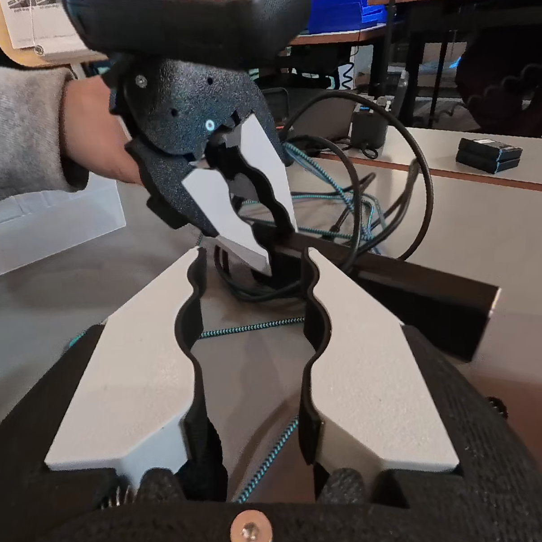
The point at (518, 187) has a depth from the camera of 40 cm.
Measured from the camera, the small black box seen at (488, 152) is 44 cm away.
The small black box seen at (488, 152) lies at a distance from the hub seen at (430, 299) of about 32 cm.
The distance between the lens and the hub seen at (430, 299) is 20 cm.
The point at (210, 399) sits 21 cm from the camera.
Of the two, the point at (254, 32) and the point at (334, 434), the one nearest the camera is the point at (334, 434).
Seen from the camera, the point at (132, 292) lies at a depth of 31 cm.
